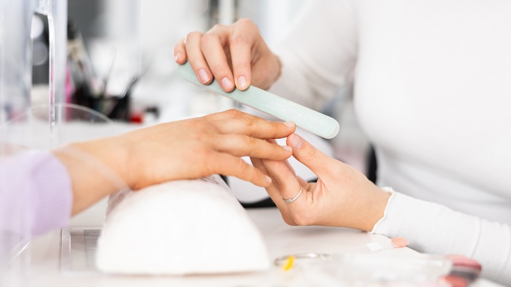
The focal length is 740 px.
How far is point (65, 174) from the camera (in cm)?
61.8
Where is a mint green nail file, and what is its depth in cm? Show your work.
Pixel: (271, 105)
Opposite edges: (177, 71), (338, 131)
Apparent size = sqrt((338 - 177)**2 + (131 - 71)**2) = 172 px
Actual size ~ 17.4 cm
Depth = focal length * actual size / apparent size = 740 * 17.4 / 172 = 74.9 cm
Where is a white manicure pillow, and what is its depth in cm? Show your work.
Pixel: (180, 232)
Opposite edges: (103, 230), (259, 232)
Apparent size = sqrt((259 - 103)**2 + (232 - 230)**2) = 156 px
Actual size ~ 12.8 cm
Depth = focal length * actual size / apparent size = 740 * 12.8 / 156 = 60.7 cm
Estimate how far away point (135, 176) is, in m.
0.65
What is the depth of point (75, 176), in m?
0.62
